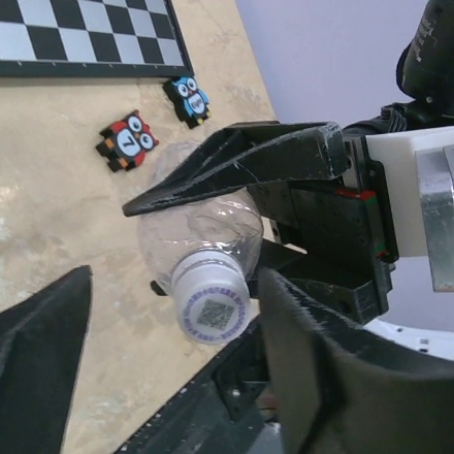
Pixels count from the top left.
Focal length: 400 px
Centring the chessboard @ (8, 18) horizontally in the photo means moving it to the right.
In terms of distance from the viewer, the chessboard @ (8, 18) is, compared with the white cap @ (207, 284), farther.
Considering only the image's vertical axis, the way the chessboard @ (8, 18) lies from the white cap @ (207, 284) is up.
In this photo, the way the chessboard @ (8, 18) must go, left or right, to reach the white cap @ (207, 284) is right.
